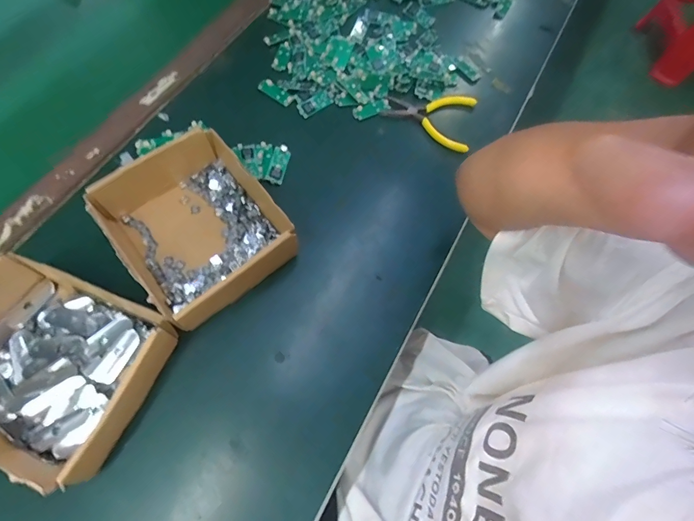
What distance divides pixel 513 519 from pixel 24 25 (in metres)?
0.80

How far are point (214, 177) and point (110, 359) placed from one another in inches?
8.47

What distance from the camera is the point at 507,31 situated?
57.4 centimetres

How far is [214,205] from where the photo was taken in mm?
439

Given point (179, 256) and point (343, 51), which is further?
point (343, 51)

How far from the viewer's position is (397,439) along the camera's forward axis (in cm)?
43.5

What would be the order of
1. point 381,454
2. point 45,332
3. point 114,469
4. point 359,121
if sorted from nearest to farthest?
point 114,469 → point 45,332 → point 381,454 → point 359,121

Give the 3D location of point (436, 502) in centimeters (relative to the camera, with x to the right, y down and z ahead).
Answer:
(7.5, 20.3, 33.3)

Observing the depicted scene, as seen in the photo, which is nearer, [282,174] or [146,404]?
[146,404]

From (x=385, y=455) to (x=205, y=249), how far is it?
29.5cm

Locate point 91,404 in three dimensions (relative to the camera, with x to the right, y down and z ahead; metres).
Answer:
(-0.221, 0.124, 0.342)

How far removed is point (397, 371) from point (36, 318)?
0.39 meters

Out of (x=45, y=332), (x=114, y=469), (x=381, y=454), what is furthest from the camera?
(x=381, y=454)

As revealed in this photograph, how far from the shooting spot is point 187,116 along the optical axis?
19.32 inches

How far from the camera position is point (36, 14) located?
0.56m

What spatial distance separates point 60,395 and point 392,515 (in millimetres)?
330

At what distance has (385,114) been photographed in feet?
1.68

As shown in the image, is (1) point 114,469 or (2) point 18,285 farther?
(2) point 18,285

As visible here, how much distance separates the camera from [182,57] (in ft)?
1.75

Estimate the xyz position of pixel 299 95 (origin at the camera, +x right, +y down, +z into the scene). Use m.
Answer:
(-0.062, -0.214, 0.511)

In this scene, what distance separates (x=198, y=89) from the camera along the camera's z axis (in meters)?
0.51

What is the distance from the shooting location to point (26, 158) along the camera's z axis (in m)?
0.47

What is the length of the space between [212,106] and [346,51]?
0.634 ft
